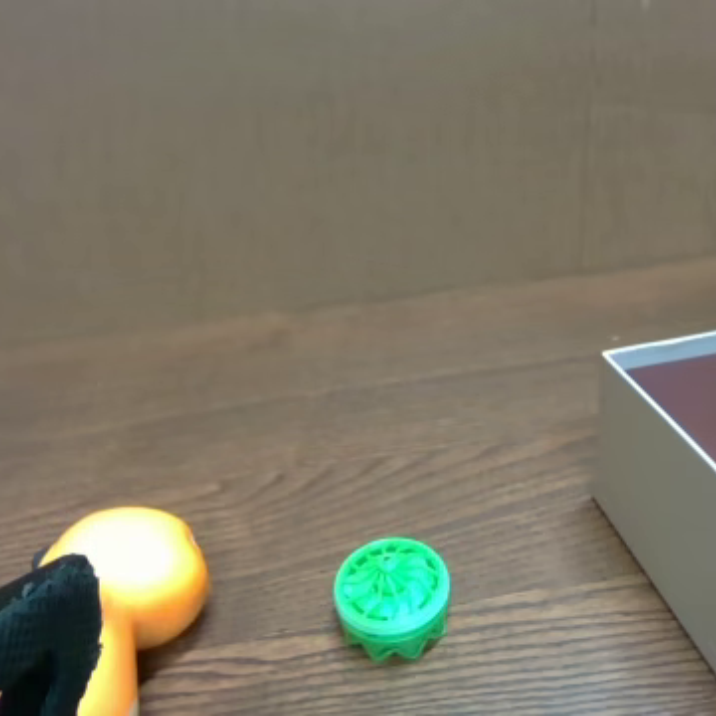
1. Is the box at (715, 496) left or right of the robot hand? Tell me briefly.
Right, judging by the image.
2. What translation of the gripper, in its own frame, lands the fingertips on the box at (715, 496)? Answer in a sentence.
Shift 10.7 centimeters to the right, 7.4 centimeters down and 11.6 centimeters forward.
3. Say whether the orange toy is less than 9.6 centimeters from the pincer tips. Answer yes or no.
No.
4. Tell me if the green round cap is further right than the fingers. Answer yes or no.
No.
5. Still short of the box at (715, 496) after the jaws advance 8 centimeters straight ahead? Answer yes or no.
Yes.
